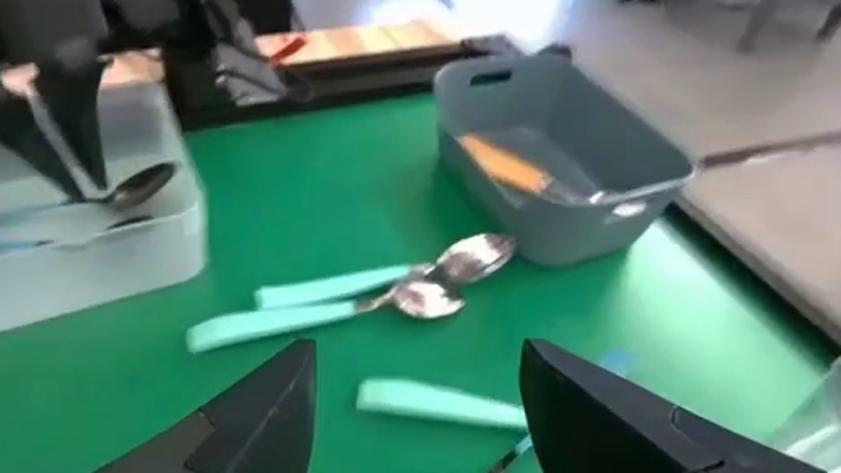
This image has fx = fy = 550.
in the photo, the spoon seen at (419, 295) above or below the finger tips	above
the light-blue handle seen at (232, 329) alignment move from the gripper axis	left: 10.6 cm and down: 10.3 cm
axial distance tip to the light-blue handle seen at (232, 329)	22.4 cm
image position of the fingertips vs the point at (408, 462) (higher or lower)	higher
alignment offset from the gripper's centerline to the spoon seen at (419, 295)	right: 1.7 cm and down: 9.7 cm
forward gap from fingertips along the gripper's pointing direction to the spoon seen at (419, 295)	26.6 cm
